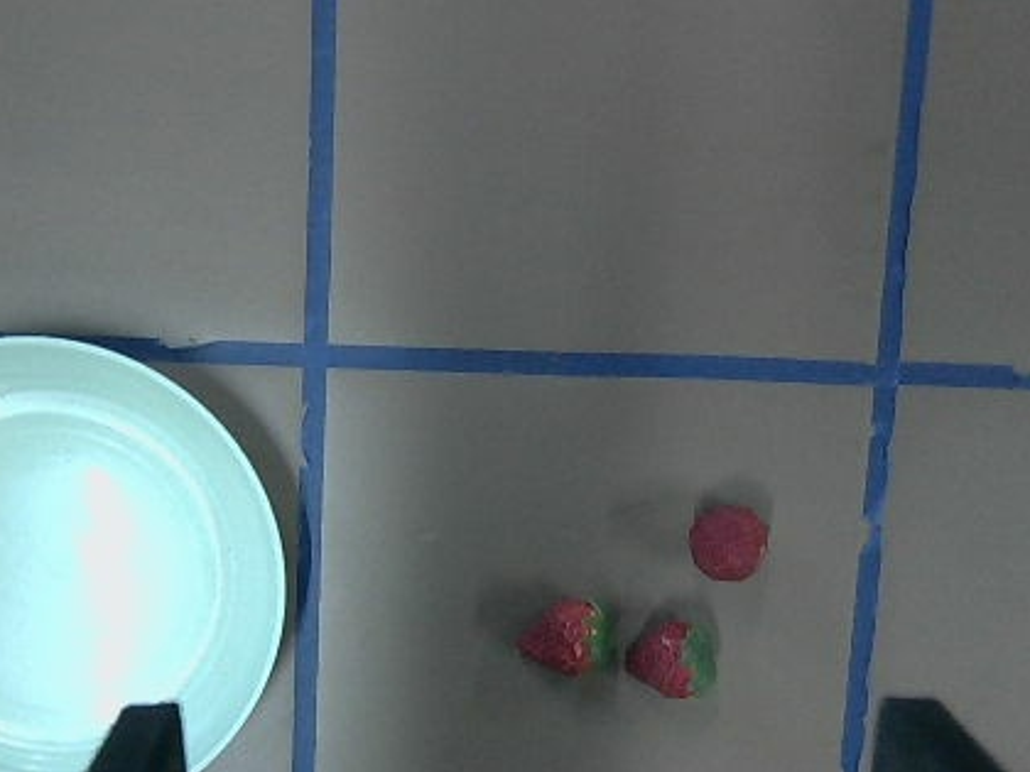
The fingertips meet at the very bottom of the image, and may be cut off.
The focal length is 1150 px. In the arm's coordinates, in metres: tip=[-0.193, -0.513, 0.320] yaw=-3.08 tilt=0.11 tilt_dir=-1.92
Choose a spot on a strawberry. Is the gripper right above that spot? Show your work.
Strawberry: at (567, 638)
Going straight down, the gripper lands at: (457, 471)
Offset right in the picture ≈ 0.042 m
Offset up in the picture ≈ -0.065 m
Picture right, in the arm's axes = (cos(yaw), sin(yaw)) = (cos(-3.08), sin(-3.08)) = (-0.998, -0.062)
Picture up, in the arm's axes = (-sin(yaw), cos(yaw)) = (0.062, -0.998)
Move = offset right · picture right + offset up · picture up = 0.042 · (-0.998, -0.062) + (-0.065) · (0.062, -0.998) = (-0.046, 0.062) m
Target = tip + move = (-0.193, -0.513) + (-0.046, 0.062) = (-0.239, -0.451) m
Length of the move = √((-0.046)² + 0.062²) = 0.077 m
Lined up (within 0.02 m)? 0.077 ≥ 0.02, so no
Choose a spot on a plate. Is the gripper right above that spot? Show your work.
Plate: at (35, 545)
Going straight down, the gripper lands at: (457, 471)
Offset right in the picture ≈ -0.174 m
Offset up in the picture ≈ -0.027 m
Picture right, in the arm's axes = (cos(yaw), sin(yaw)) = (cos(-3.08), sin(-3.08)) = (-0.998, -0.062)
Picture up, in the arm's axes = (-sin(yaw), cos(yaw)) = (0.062, -0.998)
Move = offset right · picture right + offset up · picture up = -0.174 · (-0.998, -0.062) + (-0.027) · (0.062, -0.998) = (0.172, 0.038) m
Target = tip + move = (-0.193, -0.513) + (0.172, 0.038) = (-0.021, -0.475) m
Length of the move = √(0.172² + 0.038²) = 0.176 m
Lined up (within 0.02 m)? 0.176 ≥ 0.02, so no
